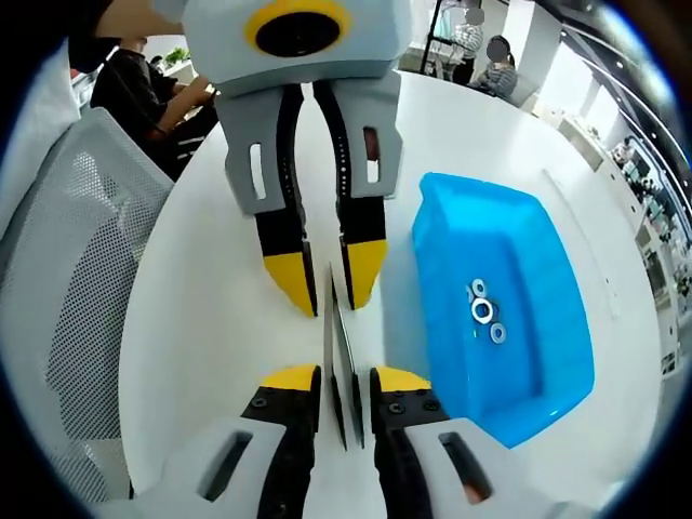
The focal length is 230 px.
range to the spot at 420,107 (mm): 319
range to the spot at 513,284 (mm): 156
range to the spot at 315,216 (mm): 179
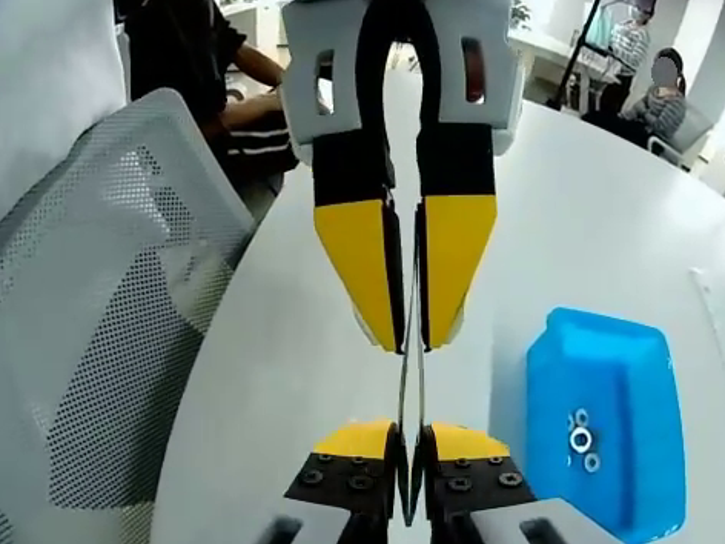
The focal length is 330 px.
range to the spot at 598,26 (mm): 1002
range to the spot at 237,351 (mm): 221
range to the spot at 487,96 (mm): 83
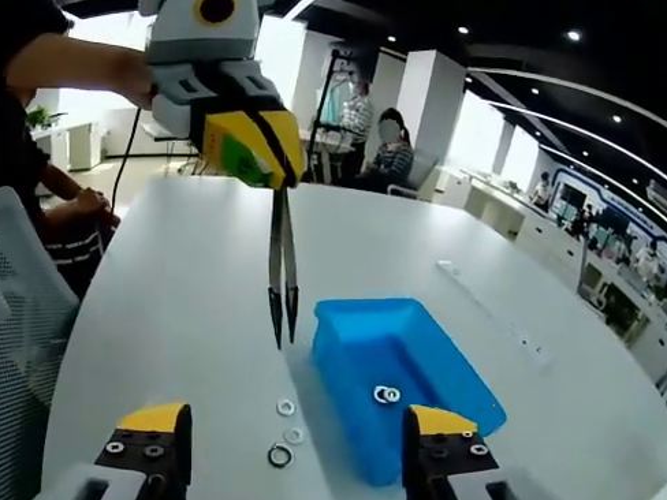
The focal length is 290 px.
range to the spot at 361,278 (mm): 422
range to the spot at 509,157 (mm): 5008
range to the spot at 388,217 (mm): 732
